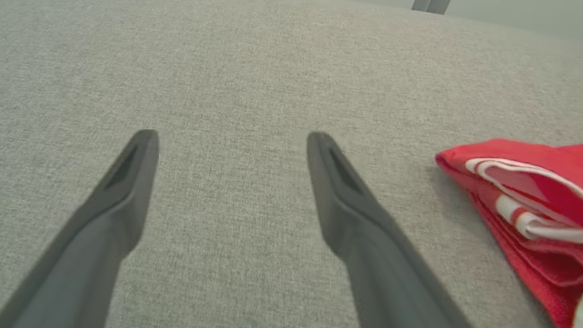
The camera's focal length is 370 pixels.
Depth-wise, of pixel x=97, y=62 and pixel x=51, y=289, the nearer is pixel x=51, y=289.
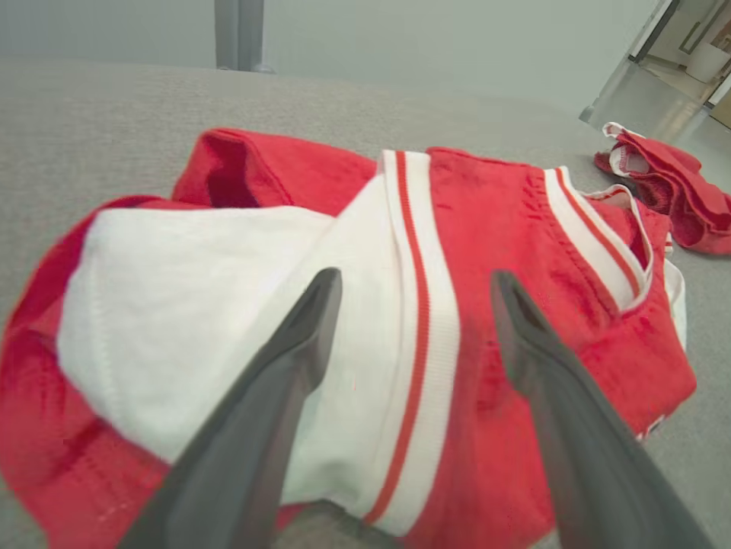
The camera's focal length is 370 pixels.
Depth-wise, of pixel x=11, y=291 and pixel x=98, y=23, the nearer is pixel x=11, y=291.
